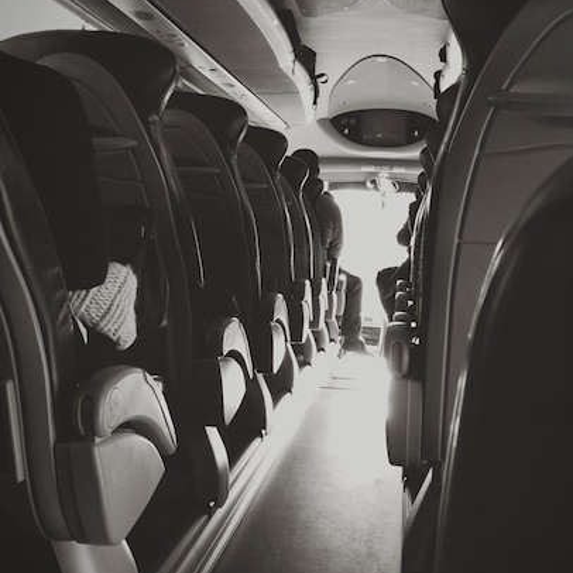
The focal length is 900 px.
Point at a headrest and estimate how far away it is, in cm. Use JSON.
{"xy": [215, 117], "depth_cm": 197.7}
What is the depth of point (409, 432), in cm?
162.9
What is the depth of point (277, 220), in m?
2.636
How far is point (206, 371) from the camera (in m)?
1.821
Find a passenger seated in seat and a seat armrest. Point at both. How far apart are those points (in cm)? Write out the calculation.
Passenger seated in seat: at (333, 256), depth ≈ 473.3 cm
Seat armrest: at (124, 407), depth ≈ 134.5 cm
Gap across the image ≈ 54.2 cm
Depth gap = 473.3 - 134.5 = 338.8 cm
Total distance = √(gap across the image² + depth gap²) = √(54.2² + 338.8²) = 343.1 cm
